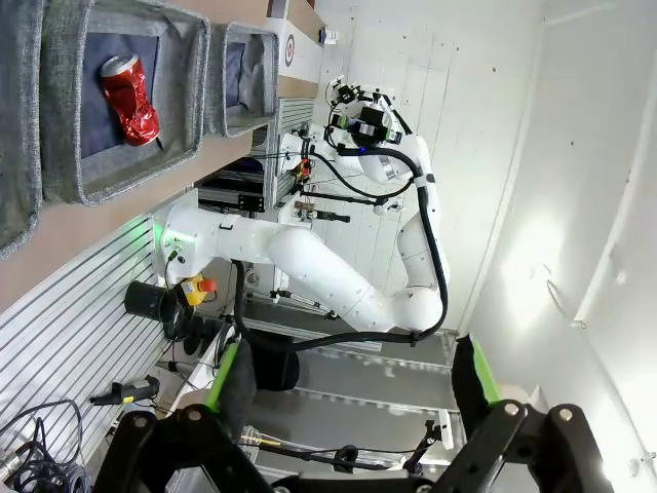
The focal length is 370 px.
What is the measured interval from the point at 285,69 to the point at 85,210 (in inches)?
64.90

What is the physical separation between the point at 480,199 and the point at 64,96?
3761 millimetres

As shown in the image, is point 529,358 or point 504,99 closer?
point 529,358

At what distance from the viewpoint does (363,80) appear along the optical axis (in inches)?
129.78

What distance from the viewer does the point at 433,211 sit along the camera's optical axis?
0.874 metres

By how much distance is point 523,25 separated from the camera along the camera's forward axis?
283.3cm

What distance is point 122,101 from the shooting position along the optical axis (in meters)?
0.389

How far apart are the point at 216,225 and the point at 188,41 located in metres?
0.485

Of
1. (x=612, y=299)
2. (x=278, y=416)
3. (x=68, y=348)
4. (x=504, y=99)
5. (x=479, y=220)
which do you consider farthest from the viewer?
(x=479, y=220)

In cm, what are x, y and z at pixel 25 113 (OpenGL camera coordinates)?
(-24.0, 10.9, -20.4)

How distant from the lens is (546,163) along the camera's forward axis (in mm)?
2781

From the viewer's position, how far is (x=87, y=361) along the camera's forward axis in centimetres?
61.3

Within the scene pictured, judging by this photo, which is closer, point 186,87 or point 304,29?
point 186,87

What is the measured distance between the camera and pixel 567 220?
238.8 cm

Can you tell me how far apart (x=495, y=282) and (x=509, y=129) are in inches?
61.21

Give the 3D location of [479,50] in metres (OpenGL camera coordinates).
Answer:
(1.424, 1.938, -3.019)

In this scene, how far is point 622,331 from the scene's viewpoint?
1.588 meters

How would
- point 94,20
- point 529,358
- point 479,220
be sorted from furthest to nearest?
point 479,220, point 529,358, point 94,20

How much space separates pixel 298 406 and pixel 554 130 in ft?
10.615

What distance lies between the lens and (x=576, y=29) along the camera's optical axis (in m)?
2.206

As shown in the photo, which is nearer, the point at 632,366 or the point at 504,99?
the point at 632,366

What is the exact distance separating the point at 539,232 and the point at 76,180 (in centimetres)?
320.5

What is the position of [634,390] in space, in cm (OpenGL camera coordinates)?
(156.3, -71.4, -135.5)
